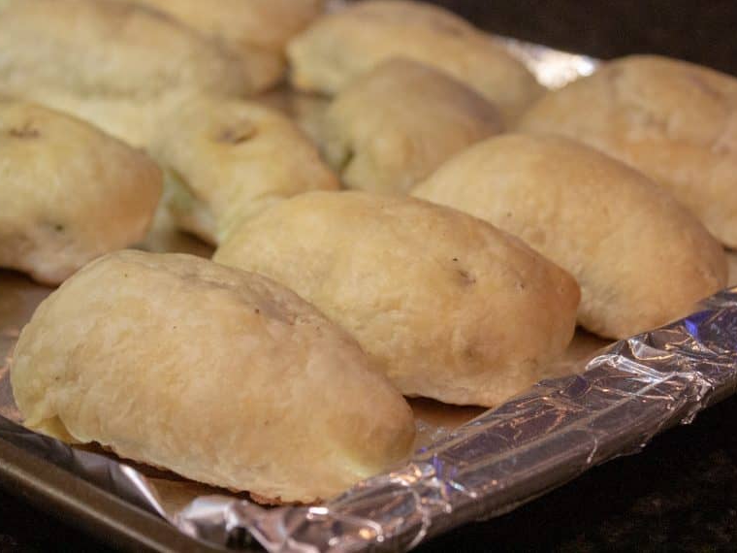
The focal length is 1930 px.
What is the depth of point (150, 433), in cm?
47.6
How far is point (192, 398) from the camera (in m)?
0.473
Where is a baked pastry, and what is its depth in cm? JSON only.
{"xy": [208, 378], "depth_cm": 47.4}
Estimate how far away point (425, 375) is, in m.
0.524
